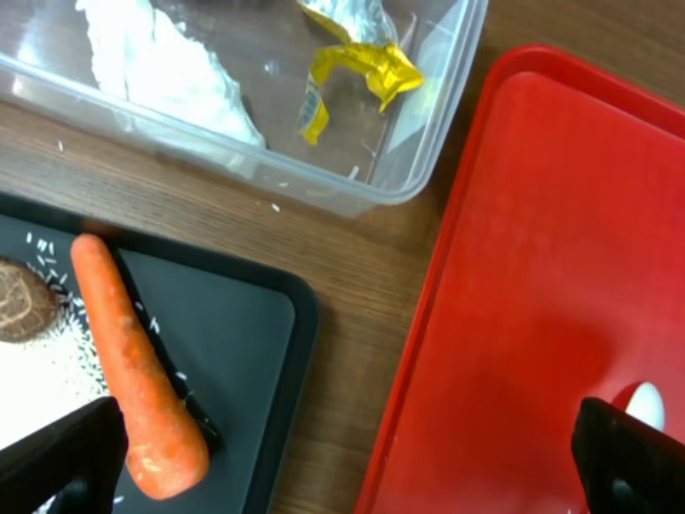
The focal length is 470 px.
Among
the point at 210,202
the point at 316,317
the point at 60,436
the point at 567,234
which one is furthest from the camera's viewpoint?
the point at 567,234

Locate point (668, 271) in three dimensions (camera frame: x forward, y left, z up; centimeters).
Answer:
(34.4, -24.9, -1.1)

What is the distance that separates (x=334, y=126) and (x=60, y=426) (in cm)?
26.1

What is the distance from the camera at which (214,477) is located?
273 mm

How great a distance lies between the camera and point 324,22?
0.297m

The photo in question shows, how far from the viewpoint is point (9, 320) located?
237mm

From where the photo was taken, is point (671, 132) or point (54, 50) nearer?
point (54, 50)

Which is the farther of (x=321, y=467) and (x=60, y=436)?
(x=321, y=467)

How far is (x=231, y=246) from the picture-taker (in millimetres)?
290

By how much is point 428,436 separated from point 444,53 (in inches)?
9.06

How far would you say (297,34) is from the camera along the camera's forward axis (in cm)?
31.2

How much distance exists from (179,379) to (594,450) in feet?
0.787

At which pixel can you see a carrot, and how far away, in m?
(140,386), 0.243 m

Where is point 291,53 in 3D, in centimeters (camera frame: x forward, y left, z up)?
(30.9, 3.4, 13.6)

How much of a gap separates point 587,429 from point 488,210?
0.816ft

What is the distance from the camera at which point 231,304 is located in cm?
28.4

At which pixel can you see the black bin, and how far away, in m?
(253, 343), 0.285 m

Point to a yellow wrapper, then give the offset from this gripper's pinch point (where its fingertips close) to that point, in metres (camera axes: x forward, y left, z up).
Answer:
[384, 70], offset (0.187, -0.025, 0.148)

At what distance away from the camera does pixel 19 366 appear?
0.843 feet

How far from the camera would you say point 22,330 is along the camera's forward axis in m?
0.241
